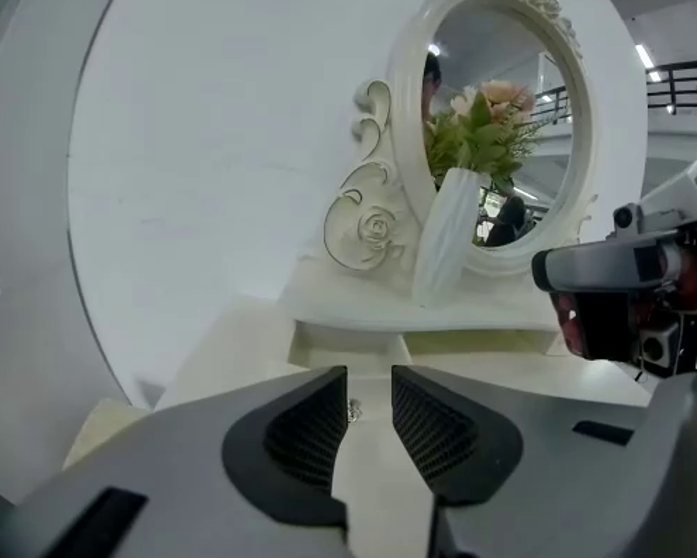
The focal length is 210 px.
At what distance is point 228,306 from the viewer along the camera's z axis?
0.38 meters

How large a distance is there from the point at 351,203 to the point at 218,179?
248 mm

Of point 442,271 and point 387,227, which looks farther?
point 387,227

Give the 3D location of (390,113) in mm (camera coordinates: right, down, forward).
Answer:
(58, -251, 263)

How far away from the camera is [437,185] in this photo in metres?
0.31

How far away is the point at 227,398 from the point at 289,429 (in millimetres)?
29

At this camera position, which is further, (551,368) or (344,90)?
(551,368)

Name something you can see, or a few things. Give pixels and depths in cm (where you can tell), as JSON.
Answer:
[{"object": "drawer", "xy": [348, 348], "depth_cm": 30.0}, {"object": "small knob", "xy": [354, 410]}]

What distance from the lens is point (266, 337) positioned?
33.7cm

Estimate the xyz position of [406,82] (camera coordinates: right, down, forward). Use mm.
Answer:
(80, -301, 241)

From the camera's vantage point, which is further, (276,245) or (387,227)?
(276,245)

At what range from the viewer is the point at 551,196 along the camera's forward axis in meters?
0.37

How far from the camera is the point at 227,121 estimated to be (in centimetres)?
29.7

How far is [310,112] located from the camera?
0.29 meters

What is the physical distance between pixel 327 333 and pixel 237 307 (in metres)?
0.21

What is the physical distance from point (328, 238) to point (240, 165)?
0.681ft

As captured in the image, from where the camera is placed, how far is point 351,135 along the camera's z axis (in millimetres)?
311

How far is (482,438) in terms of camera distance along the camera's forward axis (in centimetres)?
4.9
